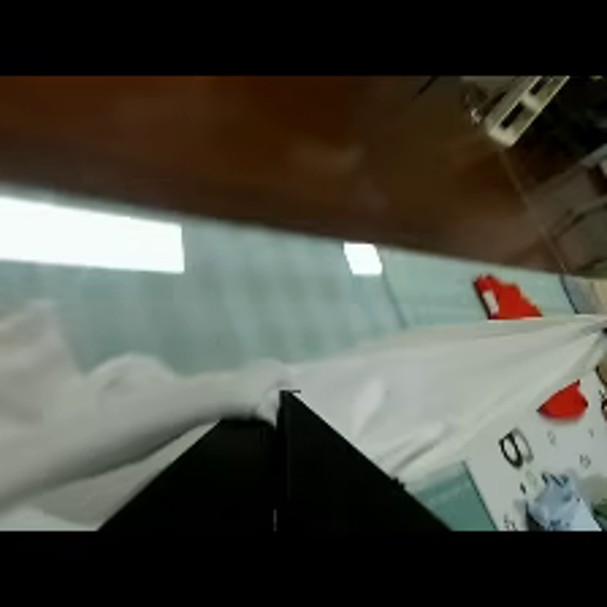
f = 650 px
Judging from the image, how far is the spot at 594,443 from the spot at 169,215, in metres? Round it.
1.01

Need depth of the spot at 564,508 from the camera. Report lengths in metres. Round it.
1.08

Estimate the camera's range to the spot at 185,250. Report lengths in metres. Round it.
0.79

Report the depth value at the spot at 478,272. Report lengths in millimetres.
1372

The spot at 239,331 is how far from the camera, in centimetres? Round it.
78

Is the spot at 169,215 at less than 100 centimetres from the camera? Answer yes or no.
yes

